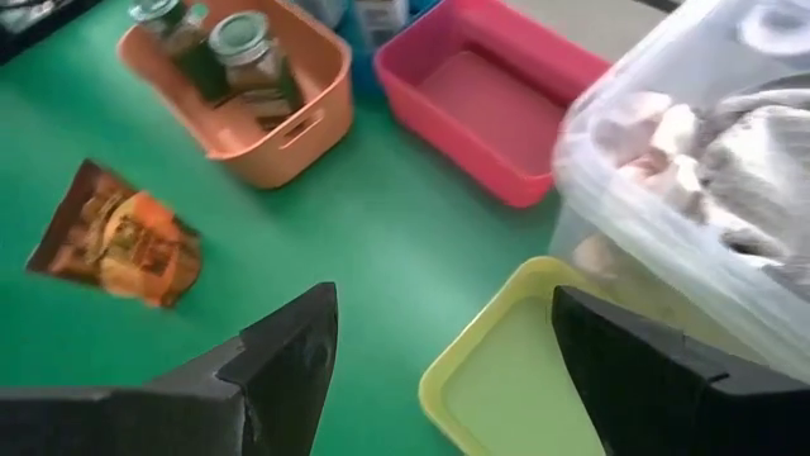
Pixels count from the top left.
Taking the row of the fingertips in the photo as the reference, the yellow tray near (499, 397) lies below it.
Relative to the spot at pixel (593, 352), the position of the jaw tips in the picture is higher.
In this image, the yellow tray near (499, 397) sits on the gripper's right.
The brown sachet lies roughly 11.1 inches from the fingertips.
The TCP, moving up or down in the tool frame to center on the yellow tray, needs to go 6.4 inches down.
